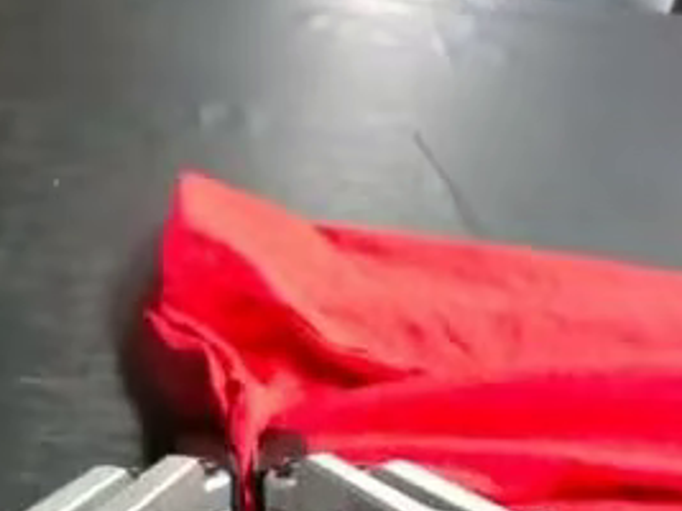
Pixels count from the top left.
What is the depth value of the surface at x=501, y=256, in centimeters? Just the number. 31.2
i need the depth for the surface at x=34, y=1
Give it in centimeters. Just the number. 43.6
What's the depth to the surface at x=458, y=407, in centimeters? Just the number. 26.1
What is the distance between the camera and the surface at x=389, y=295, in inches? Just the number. 11.0
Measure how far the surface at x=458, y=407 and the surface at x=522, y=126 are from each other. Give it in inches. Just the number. 8.0
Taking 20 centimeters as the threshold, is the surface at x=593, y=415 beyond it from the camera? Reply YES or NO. YES
